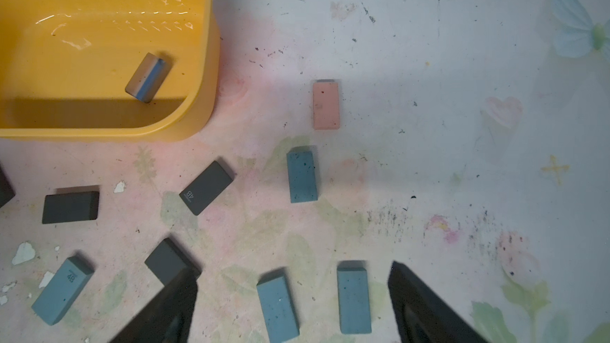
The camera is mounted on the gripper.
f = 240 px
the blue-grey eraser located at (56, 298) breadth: 1.1 inches
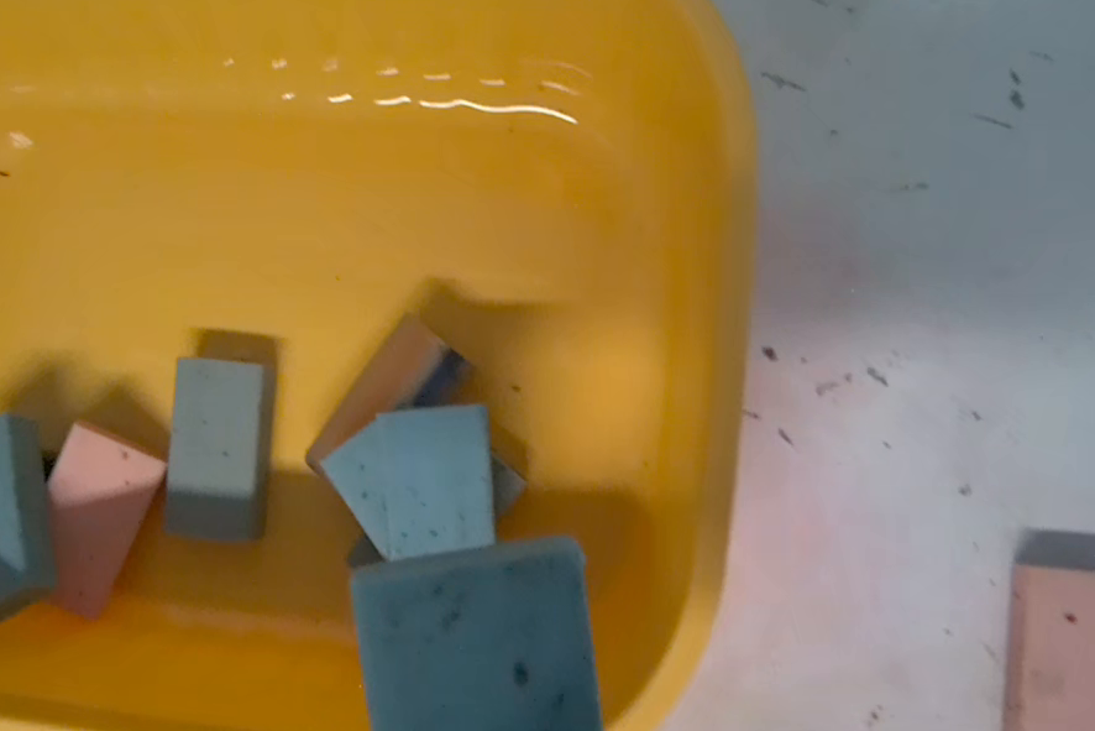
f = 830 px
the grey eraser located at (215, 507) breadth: 1.0 inches
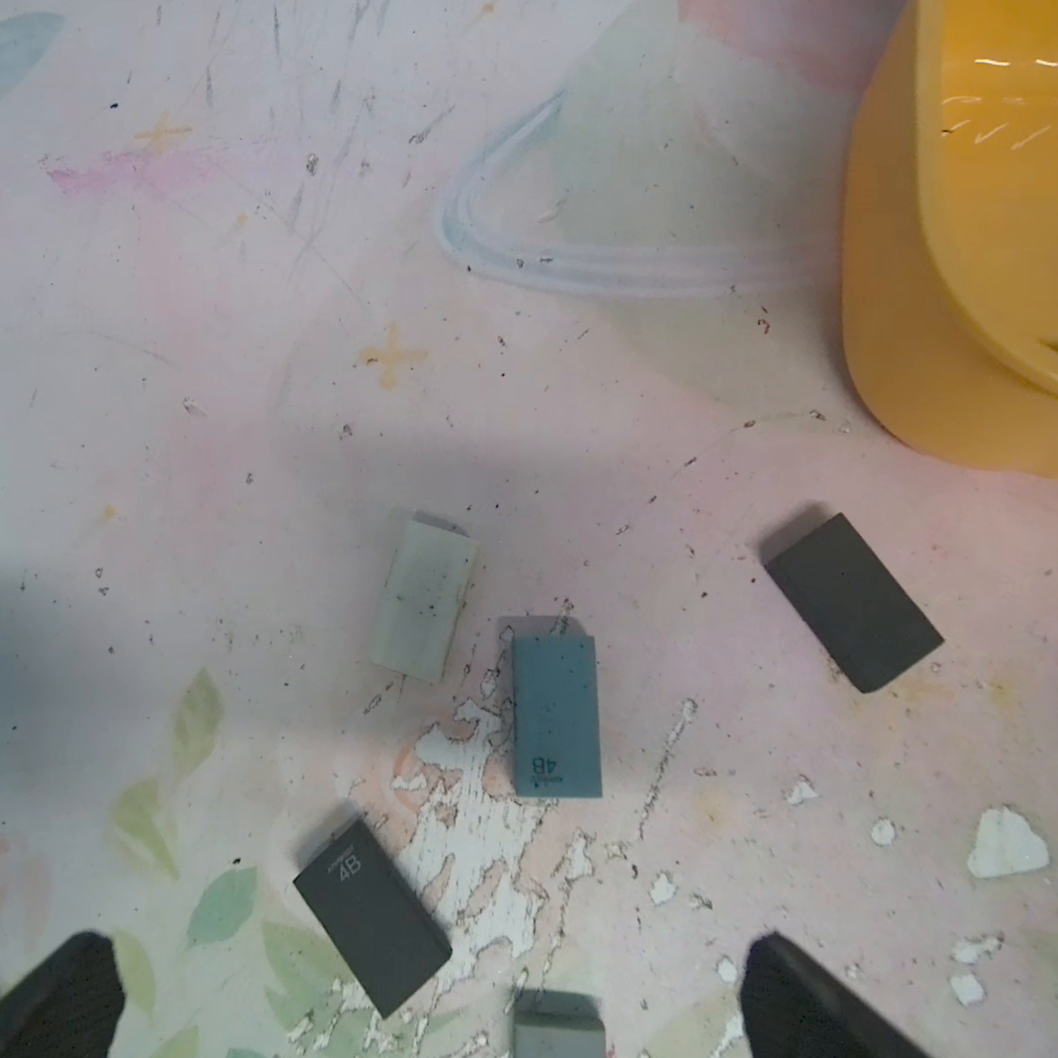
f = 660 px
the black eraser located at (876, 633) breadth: 1.1 inches
